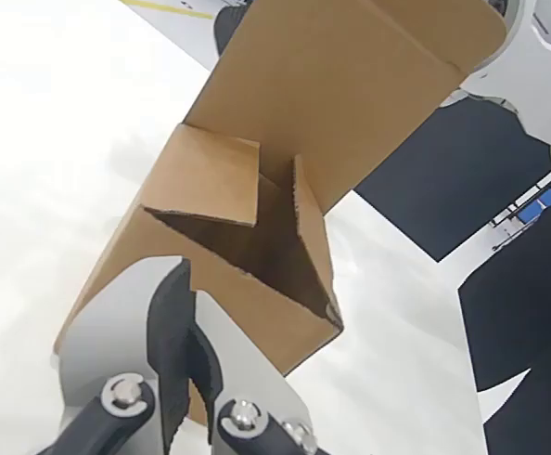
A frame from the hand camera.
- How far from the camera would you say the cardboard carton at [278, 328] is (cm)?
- 15.8 centimeters from the camera.
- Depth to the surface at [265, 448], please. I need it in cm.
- The camera is 7.7 centimeters from the surface at [265, 448].
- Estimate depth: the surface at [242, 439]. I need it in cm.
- Roughly 7.7 centimeters.
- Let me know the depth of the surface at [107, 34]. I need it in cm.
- It's about 48.2 centimeters away.
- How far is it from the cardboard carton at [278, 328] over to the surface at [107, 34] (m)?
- It comes to 0.445 meters.
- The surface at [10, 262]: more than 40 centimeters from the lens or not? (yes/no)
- no
